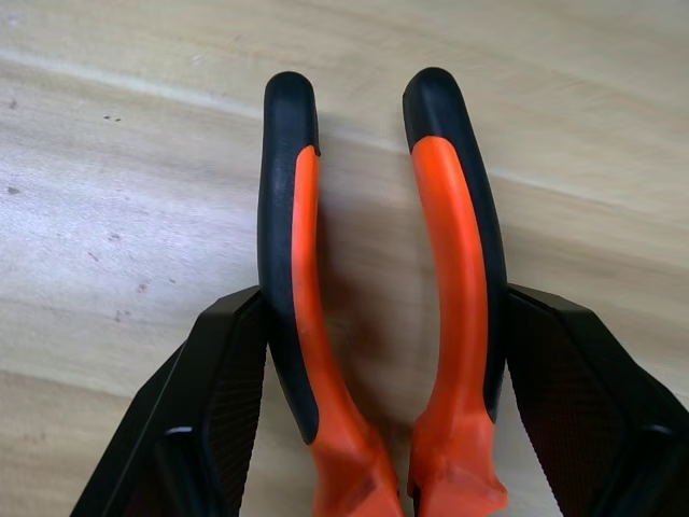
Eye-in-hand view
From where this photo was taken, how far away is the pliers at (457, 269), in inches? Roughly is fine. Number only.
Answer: 4
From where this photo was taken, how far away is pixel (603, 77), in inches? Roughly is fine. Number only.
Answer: 5
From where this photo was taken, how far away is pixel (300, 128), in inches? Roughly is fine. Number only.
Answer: 4
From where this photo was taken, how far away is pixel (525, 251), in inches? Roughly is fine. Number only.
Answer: 5
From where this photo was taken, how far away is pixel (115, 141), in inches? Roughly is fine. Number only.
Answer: 5
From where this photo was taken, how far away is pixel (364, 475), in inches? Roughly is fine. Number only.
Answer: 3
